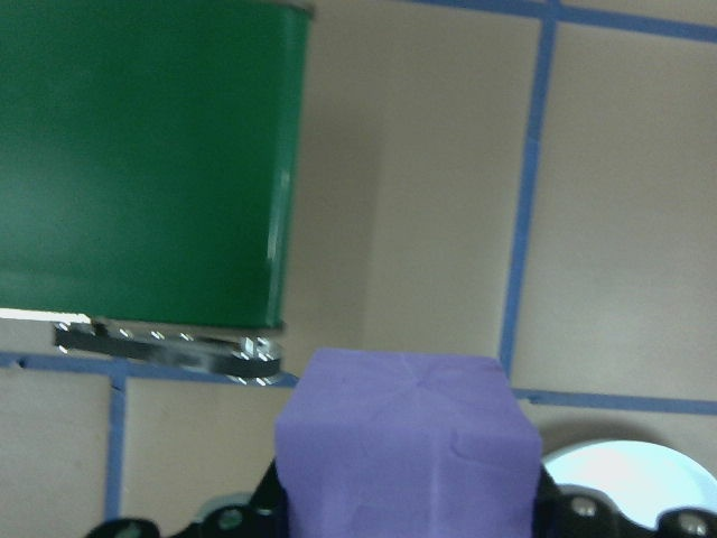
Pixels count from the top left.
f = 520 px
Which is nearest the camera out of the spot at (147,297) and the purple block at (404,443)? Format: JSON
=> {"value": "purple block at (404,443)"}
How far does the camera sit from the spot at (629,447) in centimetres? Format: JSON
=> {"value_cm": 35.4}
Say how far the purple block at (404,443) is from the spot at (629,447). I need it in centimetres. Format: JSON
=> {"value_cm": 30.0}
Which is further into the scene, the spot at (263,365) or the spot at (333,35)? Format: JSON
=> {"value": "spot at (333,35)"}
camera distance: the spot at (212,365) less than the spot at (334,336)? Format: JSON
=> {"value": true}
